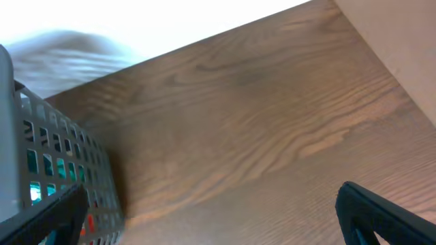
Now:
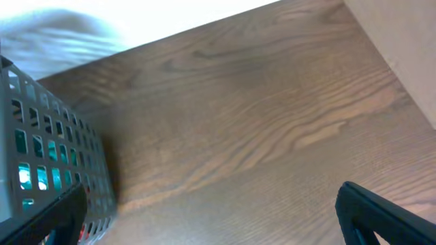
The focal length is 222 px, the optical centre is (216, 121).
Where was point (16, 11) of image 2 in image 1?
[27, 35]
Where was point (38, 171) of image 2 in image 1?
[48, 189]
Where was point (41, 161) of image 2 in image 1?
[51, 179]
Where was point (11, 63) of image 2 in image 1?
[23, 86]
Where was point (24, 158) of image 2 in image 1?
[35, 177]
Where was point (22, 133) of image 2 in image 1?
[33, 152]
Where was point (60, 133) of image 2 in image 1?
[68, 150]
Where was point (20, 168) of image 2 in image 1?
[31, 186]
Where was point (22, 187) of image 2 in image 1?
[32, 204]
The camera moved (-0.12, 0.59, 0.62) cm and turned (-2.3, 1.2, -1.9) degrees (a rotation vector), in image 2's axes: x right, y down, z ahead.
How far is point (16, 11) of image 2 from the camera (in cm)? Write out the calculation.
In image 1: (27, 35)
Lens distortion: small
With the camera's turn undone = (27, 35) rotated by (2.3, -1.2, 1.9) degrees = (19, 16)
Shift in y = 16 − 11 = 5 px, too small to triangulate
Estimated depth ≈ 36.2 cm
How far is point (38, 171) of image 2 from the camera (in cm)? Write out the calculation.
In image 1: (48, 189)
Lens distortion: small
With the camera's turn undone = (48, 189) rotated by (2.3, -1.2, 1.9) degrees = (40, 175)
Shift in y = 175 − 171 = 4 px, too small to triangulate
Estimated depth ≈ 24.2 cm
